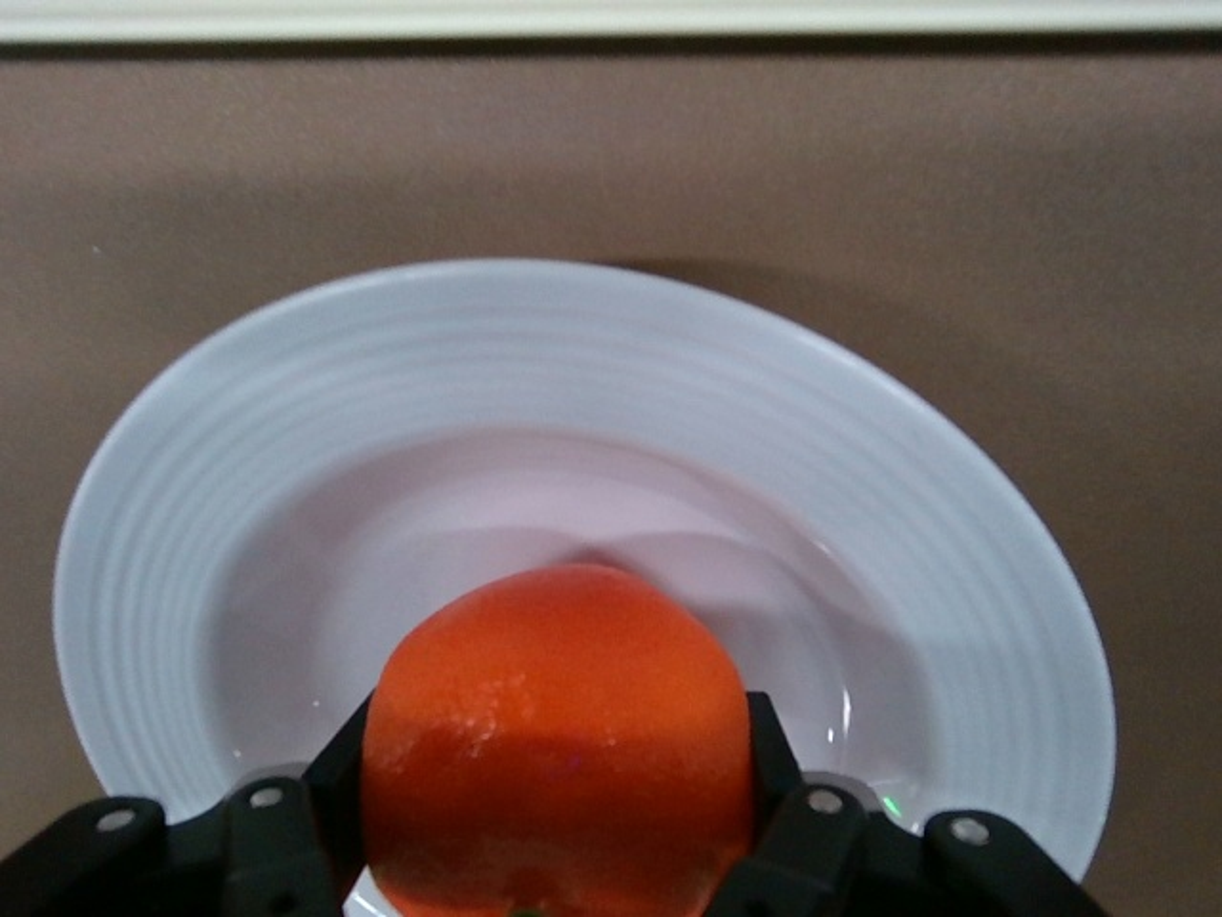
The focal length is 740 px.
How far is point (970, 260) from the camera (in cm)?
13.2
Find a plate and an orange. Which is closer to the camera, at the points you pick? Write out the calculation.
Plate: at (409, 434), depth ≈ 13.5 cm
Orange: at (558, 753), depth ≈ 11.3 cm
Compare the depths: 11.3 < 13.5
Closer: orange
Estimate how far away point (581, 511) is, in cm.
16.3
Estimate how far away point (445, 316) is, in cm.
12.0
